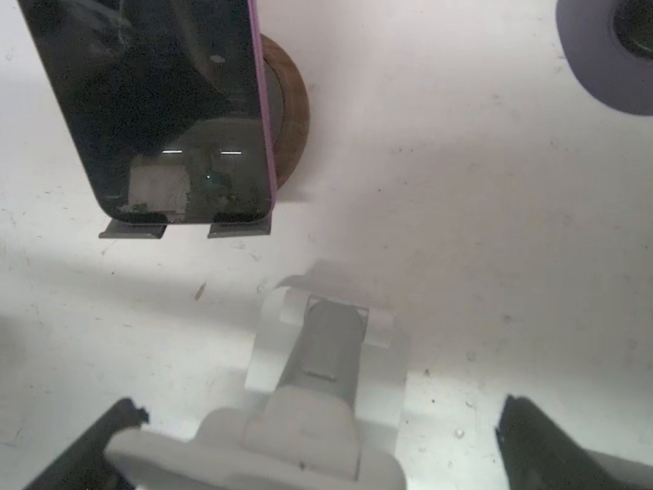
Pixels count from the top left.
The left-right offset of the empty white stand located at (280, 464) with respect to the end effector is 0.8 cm to the left.
Measured from the camera, the empty white stand located at (280, 464) is 6.8 cm away.
